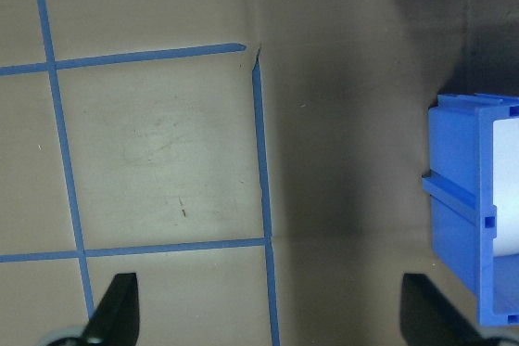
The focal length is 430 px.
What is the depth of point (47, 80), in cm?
51.5
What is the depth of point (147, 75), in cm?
50.7
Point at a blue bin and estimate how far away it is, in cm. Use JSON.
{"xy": [474, 144], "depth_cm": 39.0}
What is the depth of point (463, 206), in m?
0.416
